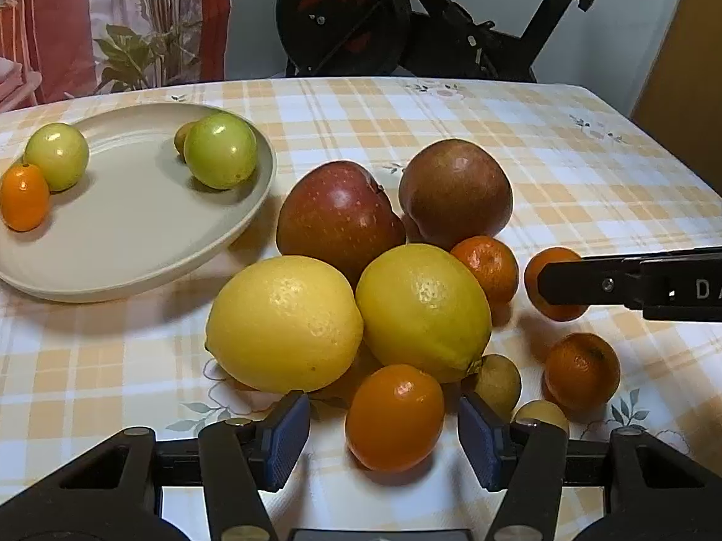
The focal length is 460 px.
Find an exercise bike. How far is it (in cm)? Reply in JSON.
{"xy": [347, 19], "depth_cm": 119.0}
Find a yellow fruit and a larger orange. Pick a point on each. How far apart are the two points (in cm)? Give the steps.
Yellow fruit: pixel (286, 327), depth ~ 16.6 cm
Larger orange: pixel (396, 413), depth ~ 14.6 cm
Offset across the image ~ 4.8 cm
Depth offset = 16.6 - 14.6 = 2.0 cm
Straight-line distance = sqrt(offset across the image**2 + depth offset**2) = sqrt(4.8**2 + 2.0**2) = 5.2 cm
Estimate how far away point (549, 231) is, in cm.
30.7
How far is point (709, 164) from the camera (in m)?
0.69
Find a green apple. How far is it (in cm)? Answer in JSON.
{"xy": [58, 148], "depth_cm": 23.3}
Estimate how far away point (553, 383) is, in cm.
20.2
